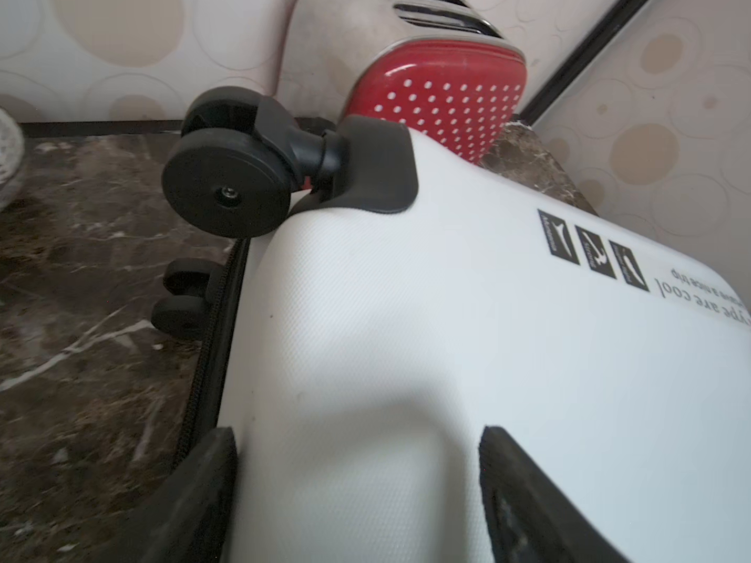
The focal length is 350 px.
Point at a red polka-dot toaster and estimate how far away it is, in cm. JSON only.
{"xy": [390, 49], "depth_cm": 29.8}
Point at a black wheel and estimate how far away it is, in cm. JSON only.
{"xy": [247, 189], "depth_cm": 14.3}
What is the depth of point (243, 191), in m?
0.14
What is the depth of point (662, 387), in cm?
16.2
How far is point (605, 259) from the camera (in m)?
0.19
